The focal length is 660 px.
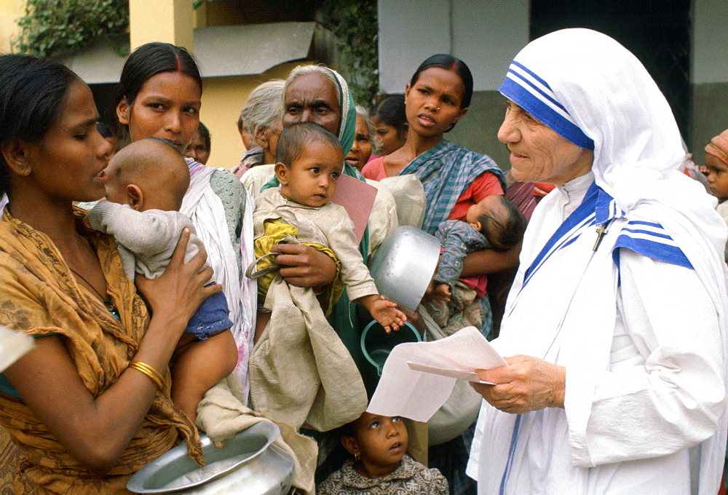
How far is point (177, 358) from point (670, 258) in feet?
4.53

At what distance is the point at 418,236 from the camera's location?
276 centimetres

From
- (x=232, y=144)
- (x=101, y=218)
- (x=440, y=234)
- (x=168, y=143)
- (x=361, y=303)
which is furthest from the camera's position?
(x=232, y=144)

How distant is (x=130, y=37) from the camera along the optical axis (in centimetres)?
722

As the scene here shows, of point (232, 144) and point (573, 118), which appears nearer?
point (573, 118)

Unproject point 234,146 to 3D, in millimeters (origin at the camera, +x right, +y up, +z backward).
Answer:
(-1592, 1243, -8109)

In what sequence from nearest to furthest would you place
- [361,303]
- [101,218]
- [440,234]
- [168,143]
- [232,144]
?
1. [101,218]
2. [168,143]
3. [361,303]
4. [440,234]
5. [232,144]

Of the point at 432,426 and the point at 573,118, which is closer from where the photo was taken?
the point at 573,118

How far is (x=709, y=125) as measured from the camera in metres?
5.69

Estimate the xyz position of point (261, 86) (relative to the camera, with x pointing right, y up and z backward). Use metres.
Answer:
(-0.59, 0.93, -3.78)

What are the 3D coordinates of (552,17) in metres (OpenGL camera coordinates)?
(1.83, 2.24, -6.41)

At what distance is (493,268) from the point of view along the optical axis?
315 cm

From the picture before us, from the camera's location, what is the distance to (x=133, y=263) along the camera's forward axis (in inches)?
72.2

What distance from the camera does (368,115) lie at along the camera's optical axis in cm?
484

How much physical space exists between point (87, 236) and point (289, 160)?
96 centimetres

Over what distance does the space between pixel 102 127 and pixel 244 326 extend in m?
2.07

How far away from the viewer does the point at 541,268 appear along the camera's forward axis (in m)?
2.04

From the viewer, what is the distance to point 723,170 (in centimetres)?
396

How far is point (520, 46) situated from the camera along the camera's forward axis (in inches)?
235

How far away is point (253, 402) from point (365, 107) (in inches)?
196

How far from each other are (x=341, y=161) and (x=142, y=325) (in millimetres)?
1200

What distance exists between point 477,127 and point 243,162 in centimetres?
267

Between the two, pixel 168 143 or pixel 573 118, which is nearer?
pixel 573 118
